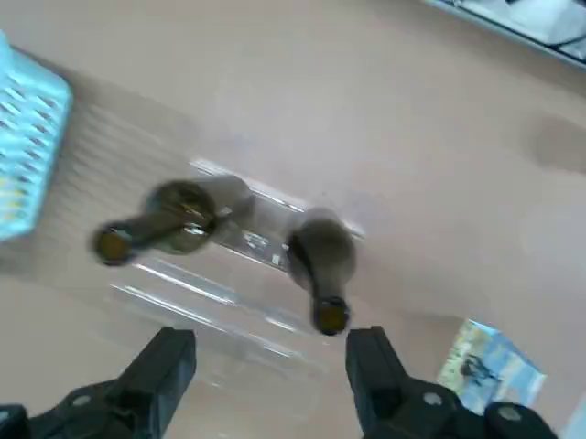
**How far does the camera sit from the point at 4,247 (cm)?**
About 57.2 centimeters from the camera.

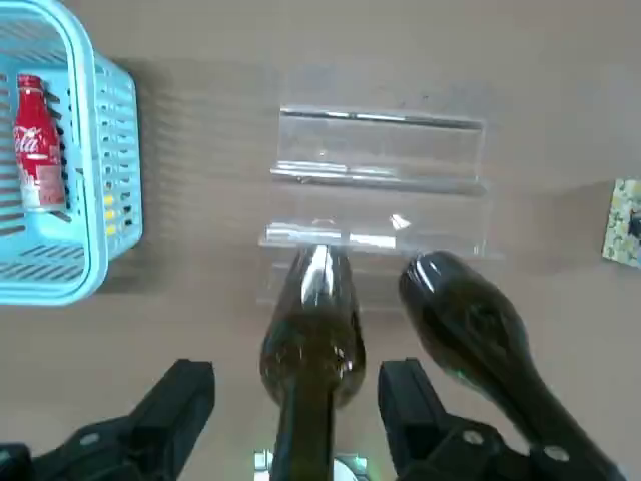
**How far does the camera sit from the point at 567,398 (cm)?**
About 65.4 centimeters from the camera.

